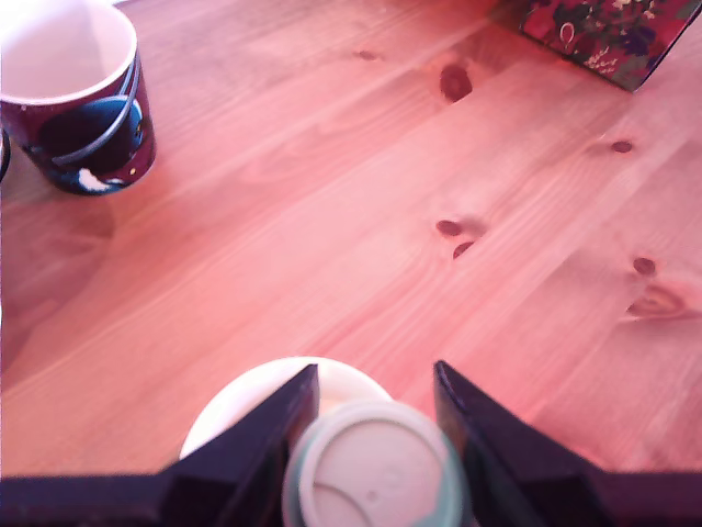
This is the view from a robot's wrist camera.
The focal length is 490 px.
(1) Order the dark patterned mug and the spot at pixel (2,183) by distance to the camera: which is closest? If something is missing from the image, reply 'not visible'.
Solution: the dark patterned mug
(2) How far from the spot at pixel (191,237) is the spot at pixel (586,190)?
Solution: 27.0 centimetres
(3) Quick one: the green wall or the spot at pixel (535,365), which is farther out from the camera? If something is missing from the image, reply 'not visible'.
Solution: not visible
